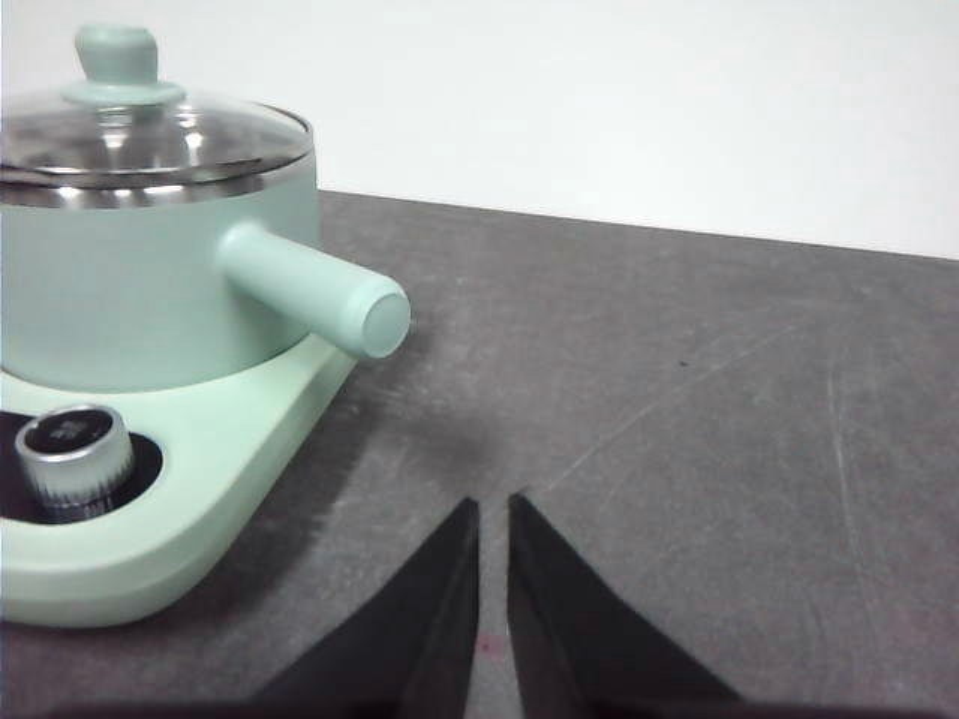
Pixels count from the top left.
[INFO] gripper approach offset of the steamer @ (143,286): 0.154m.
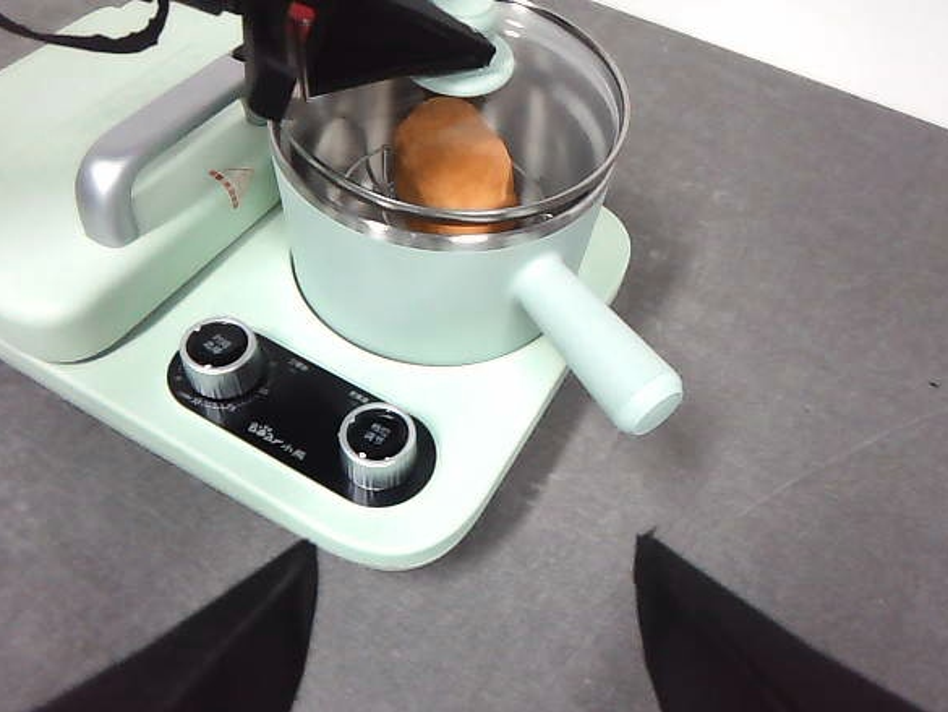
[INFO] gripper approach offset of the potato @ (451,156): 0.234m.
